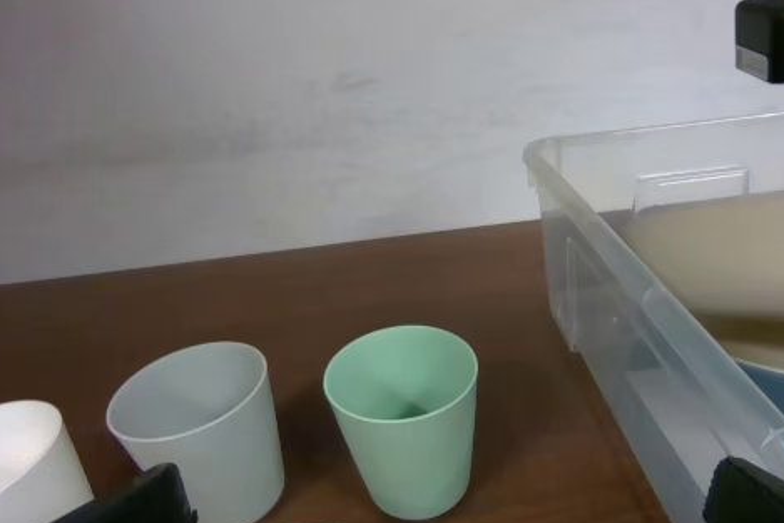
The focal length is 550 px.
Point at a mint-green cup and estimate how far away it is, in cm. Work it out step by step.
Location: (403, 373)
Edge pixels: (401, 326), (401, 517)
Span in the image = 517 − 326 = 191 px
True span ≈ 10.1 cm
Distance from the camera = focal length × true span ÷ span in the image = 550 × 10.1 ÷ 191 = 29.1 cm
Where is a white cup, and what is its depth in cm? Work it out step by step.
Location: (191, 411)
Edge pixels: (160, 360), (273, 503)
Span in the image = √((273 − 160)² + (503 − 360)²) = 182 px
True span ≈ 10.0 cm
Distance from the camera = focal length × true span ÷ span in the image = 550 × 10.0 ÷ 182 = 30.2 cm
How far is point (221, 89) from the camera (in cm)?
54.1
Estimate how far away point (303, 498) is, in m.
0.31
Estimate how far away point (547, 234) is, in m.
0.39
